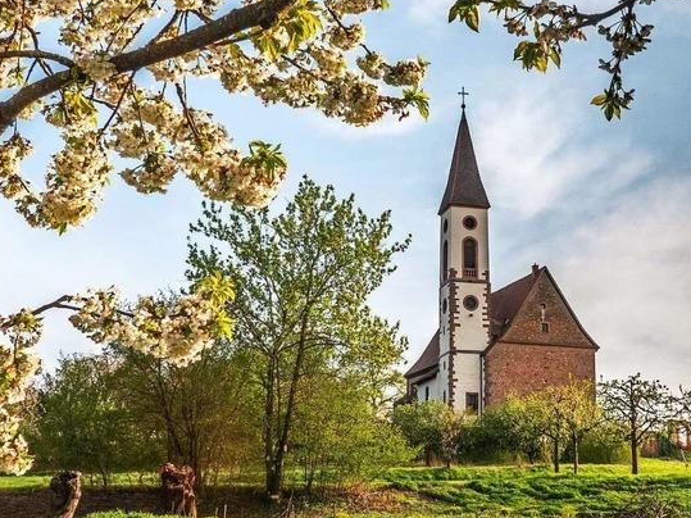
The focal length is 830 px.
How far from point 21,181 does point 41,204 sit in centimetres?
119

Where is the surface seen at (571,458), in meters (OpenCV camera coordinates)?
(10.29, 9.09, 37.75)

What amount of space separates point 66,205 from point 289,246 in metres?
18.0

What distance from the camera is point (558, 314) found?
49572 millimetres

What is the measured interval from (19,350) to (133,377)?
17.2m

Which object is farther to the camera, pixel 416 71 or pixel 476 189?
pixel 476 189

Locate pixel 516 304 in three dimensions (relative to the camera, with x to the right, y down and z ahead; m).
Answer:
(10.48, 2.80, 50.87)

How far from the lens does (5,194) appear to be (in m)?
6.78

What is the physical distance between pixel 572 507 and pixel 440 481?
6517 mm

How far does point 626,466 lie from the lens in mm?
34476

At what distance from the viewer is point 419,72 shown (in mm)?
5846

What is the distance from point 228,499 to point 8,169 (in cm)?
1772

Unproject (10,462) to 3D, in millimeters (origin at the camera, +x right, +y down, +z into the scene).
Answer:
(-2642, 1605, 6514)

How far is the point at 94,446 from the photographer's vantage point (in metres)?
23.0

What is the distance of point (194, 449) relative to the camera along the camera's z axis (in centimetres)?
2229

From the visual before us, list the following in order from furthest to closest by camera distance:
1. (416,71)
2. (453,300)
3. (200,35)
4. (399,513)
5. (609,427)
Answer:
(453,300), (609,427), (399,513), (416,71), (200,35)

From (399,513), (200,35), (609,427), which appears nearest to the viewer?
(200,35)

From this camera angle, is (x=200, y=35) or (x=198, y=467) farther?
(x=198, y=467)

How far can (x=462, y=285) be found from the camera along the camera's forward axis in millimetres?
51948

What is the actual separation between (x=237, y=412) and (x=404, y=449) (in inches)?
196

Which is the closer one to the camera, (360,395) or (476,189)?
(360,395)

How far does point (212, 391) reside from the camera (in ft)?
72.9

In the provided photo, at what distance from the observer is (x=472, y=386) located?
159 feet
